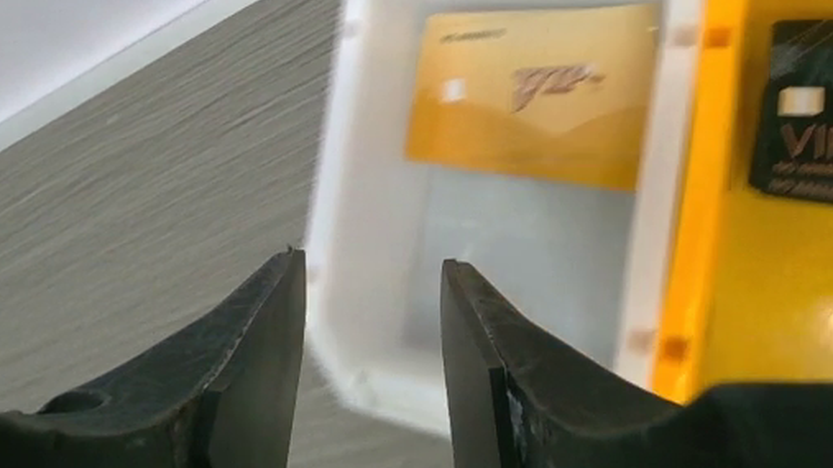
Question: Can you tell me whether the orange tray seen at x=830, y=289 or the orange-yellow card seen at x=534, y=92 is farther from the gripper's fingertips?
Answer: orange tray

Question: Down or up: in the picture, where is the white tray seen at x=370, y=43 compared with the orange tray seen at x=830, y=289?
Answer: up

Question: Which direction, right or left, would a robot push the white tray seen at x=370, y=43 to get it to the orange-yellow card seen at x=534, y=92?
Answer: right

